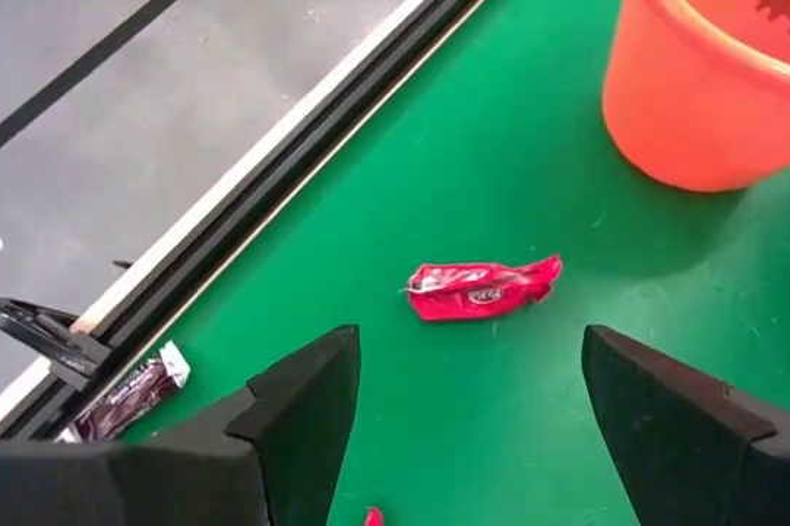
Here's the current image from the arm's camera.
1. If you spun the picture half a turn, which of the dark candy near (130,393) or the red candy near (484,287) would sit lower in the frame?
the red candy
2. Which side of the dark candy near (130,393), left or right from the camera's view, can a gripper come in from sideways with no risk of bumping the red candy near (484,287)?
left
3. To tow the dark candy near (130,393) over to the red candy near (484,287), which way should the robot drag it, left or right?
right
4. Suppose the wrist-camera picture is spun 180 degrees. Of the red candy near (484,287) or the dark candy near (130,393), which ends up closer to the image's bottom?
the red candy
